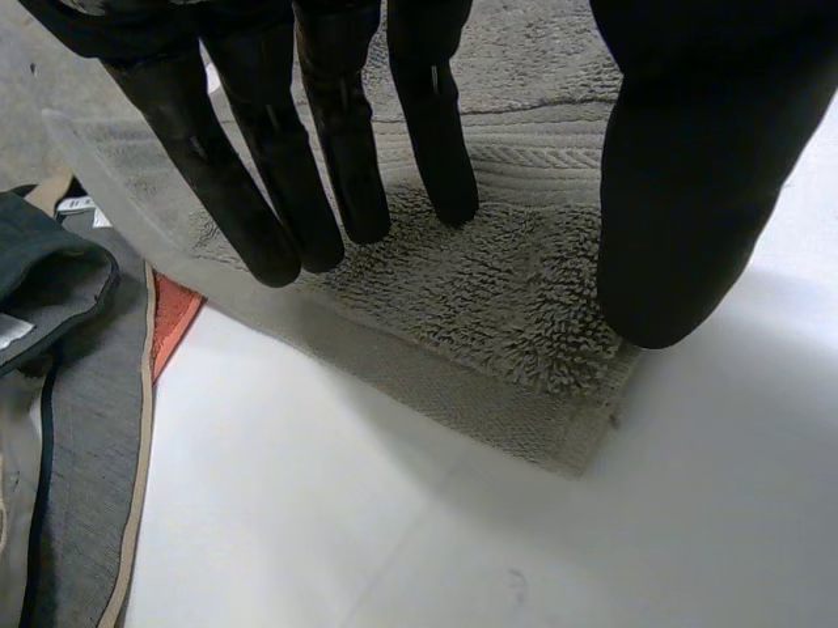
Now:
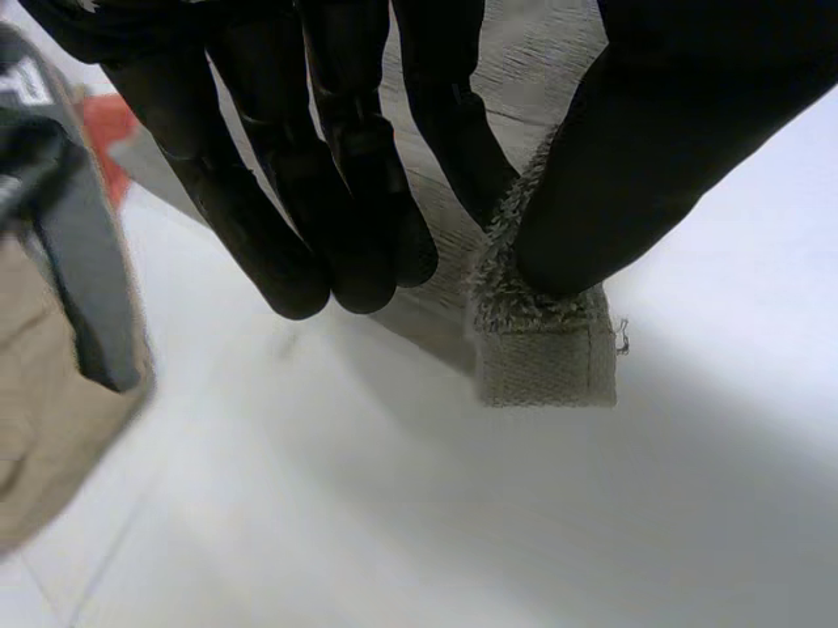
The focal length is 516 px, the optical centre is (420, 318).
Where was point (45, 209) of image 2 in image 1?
[65, 368]
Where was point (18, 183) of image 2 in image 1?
[30, 329]
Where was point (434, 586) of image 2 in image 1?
out of view
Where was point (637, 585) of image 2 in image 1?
out of view
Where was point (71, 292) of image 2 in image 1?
[50, 508]
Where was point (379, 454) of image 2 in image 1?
out of view
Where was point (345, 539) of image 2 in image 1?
out of view
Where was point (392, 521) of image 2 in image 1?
out of view
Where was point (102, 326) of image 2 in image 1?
[67, 589]
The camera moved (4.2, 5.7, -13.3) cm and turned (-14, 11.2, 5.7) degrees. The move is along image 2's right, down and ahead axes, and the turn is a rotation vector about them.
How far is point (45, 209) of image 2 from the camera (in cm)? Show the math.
Match in image 1: (65, 368)
Lens distortion: small
Without the rotation = (65, 368) rotated by (14, -11.2, -5.7) degrees = (-106, 286)
Parallax in x = -106 − 45 = -151 px
Pixels from centre = -106 − 420 = -526 px
Depth = (focal length × move right − pixels from centre × move ahead) ÷ parallax = (516 × 4.2 − (-526) × (-13.3)) ÷ (-151) = (2167.2 − 6995.8) ÷ (-151) = -4828.6 ÷ (-151) = 32.0 cm
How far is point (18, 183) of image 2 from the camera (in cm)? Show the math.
Match in image 1: (30, 329)
Lens distortion: small
Without the rotation = (30, 329) rotated by (14, -11.2, -5.7) degrees = (-171, 244)
Parallax in x = -171 − 18 = -189 px
Pixels from centre = -171 − 420 = -591 px
Depth = (focal length × move right − pixels from centre × move ahead) ÷ parallax = (516 × 4.2 − (-591) × (-13.3)) ÷ (-189) = (2167.2 − 7860.3) ÷ (-189) = -5693.1 ÷ (-189) = 30.1 cm
